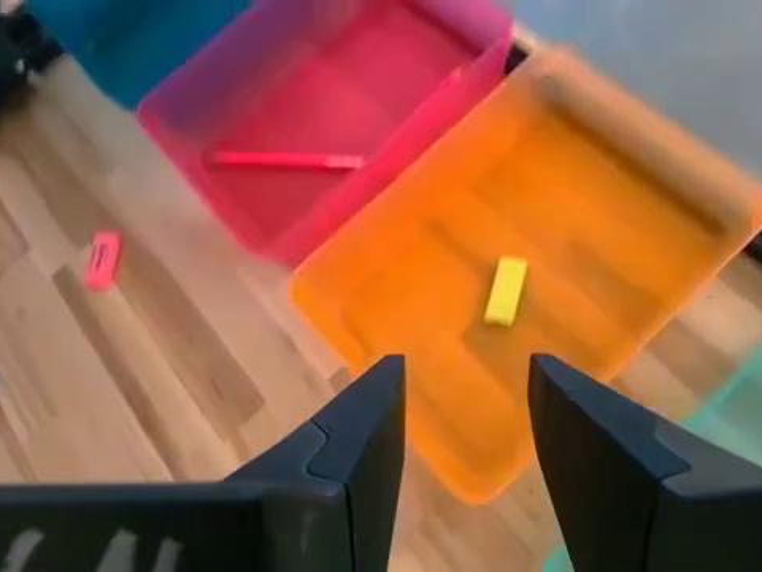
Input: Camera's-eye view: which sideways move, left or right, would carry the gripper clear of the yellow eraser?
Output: Left.
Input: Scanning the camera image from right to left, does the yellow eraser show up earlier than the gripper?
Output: Yes.
